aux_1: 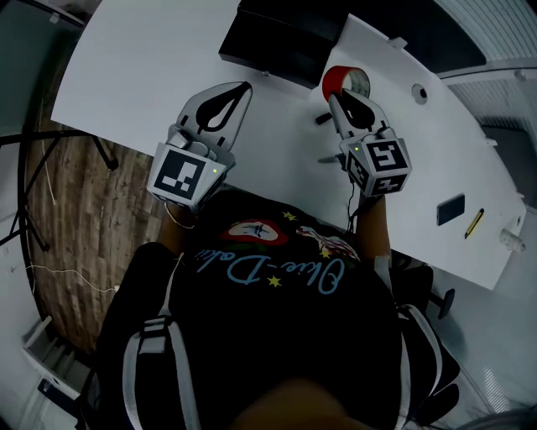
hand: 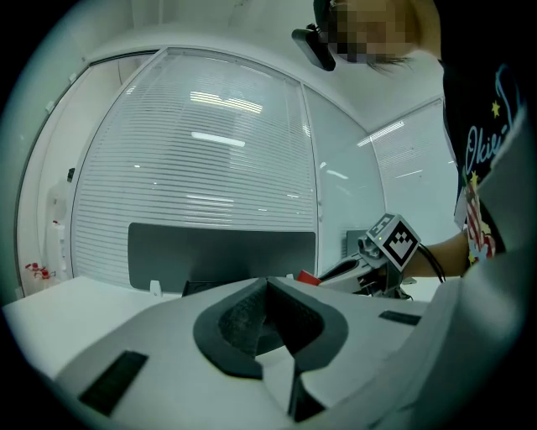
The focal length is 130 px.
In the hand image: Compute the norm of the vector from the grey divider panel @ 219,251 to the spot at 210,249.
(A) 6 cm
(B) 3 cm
B
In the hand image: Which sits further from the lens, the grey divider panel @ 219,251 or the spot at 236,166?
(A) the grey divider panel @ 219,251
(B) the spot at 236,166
B
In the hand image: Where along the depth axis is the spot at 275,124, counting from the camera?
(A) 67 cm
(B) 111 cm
A
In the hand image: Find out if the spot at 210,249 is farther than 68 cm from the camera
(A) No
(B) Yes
A
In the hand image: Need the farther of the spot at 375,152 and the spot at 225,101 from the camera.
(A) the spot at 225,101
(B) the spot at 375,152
B
